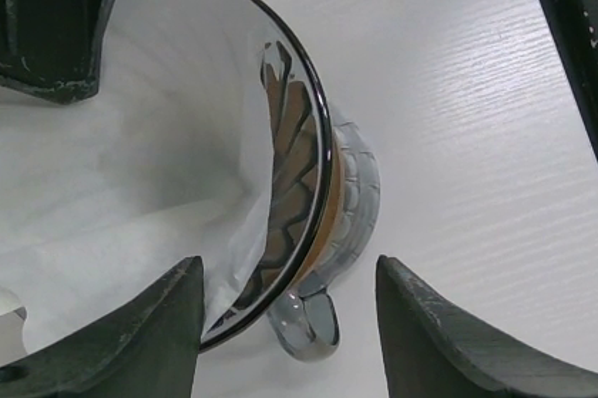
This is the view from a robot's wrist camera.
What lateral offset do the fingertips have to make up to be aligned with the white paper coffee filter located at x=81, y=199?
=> Left 2.6 inches
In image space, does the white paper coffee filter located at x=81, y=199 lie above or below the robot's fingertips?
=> Above
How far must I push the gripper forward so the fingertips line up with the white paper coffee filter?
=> 1.3 inches
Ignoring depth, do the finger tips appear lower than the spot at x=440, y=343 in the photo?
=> No
